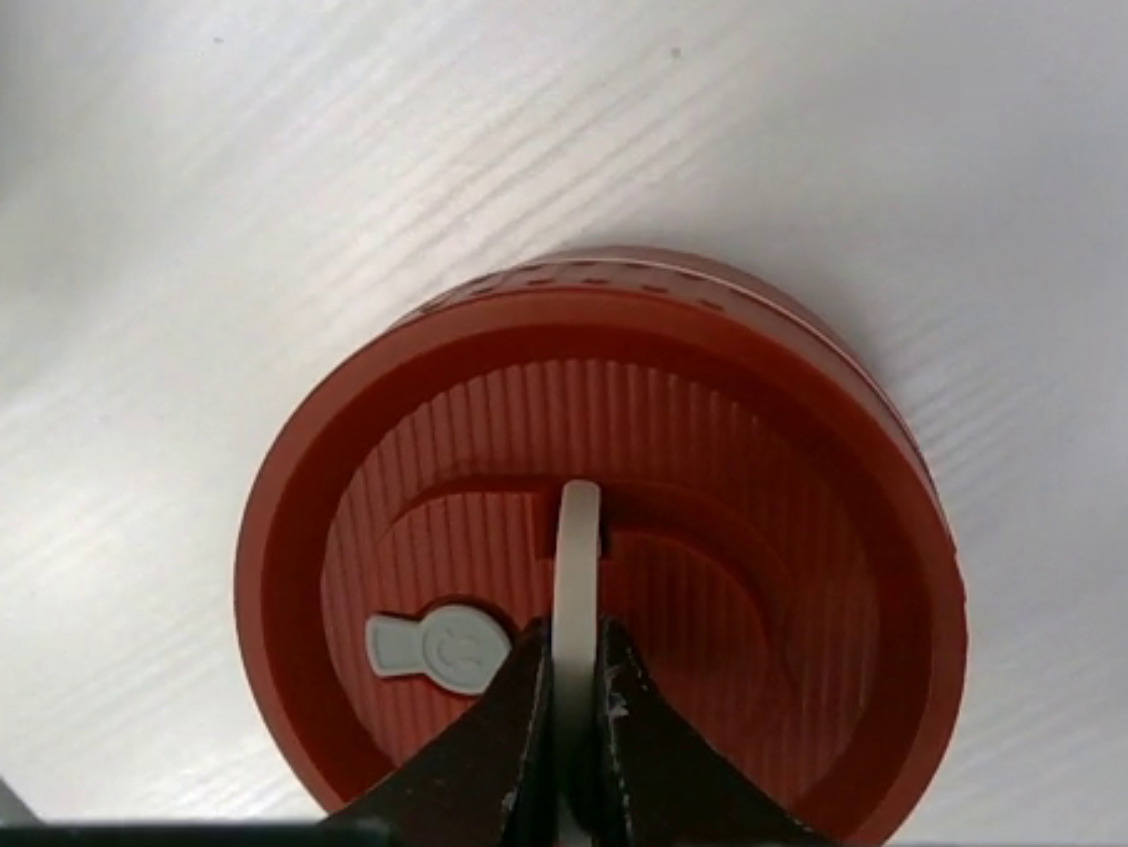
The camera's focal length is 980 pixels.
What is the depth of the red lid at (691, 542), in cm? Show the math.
Actual size ≈ 10.4 cm
Edge pixels: (248, 513), (952, 560)
Apparent size = sqrt((952 - 248)^2 + (560 - 513)^2) = 706 px
Distance = focal length * actual size / apparent size = 980 * 10.4 / 706 = 14.4 cm
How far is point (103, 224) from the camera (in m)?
0.20
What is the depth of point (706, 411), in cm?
13.4
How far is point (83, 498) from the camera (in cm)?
22.6
